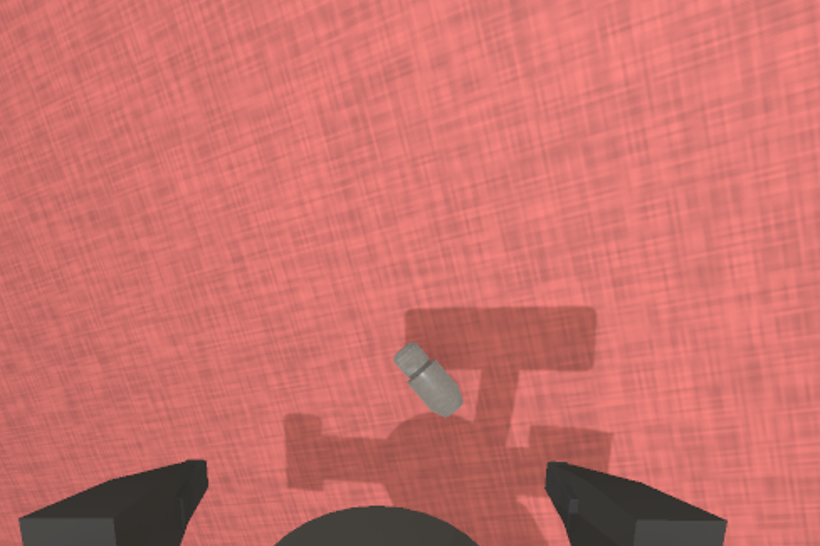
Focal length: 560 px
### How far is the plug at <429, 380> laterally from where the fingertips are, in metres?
right 0.023

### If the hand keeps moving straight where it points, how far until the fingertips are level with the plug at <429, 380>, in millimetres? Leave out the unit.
85

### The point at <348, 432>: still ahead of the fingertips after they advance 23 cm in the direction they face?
no

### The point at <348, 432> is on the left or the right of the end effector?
left

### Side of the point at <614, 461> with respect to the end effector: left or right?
right

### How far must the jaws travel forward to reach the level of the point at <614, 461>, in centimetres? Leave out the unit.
7.4

